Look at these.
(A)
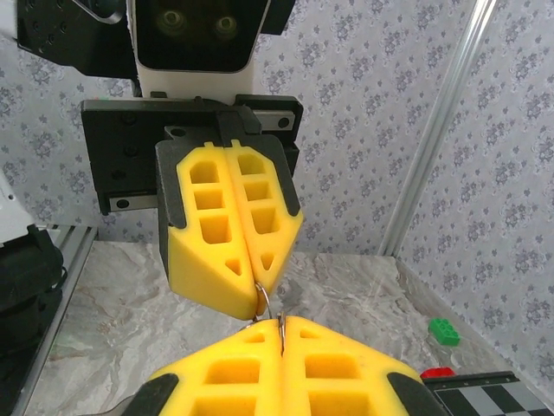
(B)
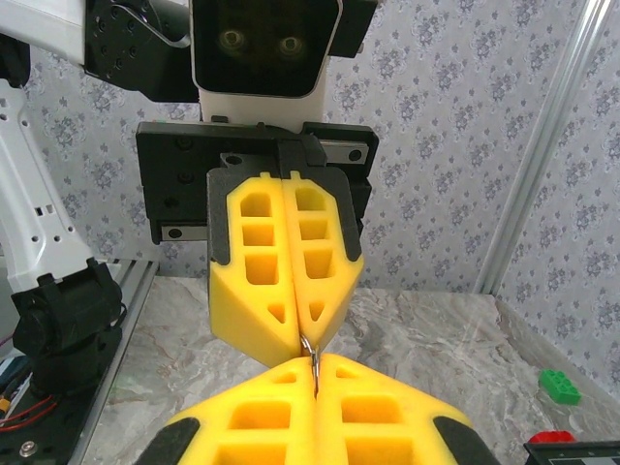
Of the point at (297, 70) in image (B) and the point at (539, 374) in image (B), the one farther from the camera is the point at (539, 374) in image (B).
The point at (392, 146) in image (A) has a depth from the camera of 81.8 centimeters.
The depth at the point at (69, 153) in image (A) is 62.5 centimeters.
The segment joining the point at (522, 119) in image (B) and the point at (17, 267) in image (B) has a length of 84.5 centimeters.
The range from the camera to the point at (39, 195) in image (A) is 63.9 centimeters.
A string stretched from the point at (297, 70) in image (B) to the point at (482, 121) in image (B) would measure 71.5 centimeters.
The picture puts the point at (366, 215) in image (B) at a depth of 77.2 centimeters.
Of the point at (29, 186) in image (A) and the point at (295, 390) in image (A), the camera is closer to the point at (295, 390) in image (A).
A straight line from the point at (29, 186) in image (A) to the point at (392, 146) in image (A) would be 77.5 centimeters long.
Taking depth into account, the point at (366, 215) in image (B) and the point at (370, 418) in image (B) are 71.0 centimeters apart.
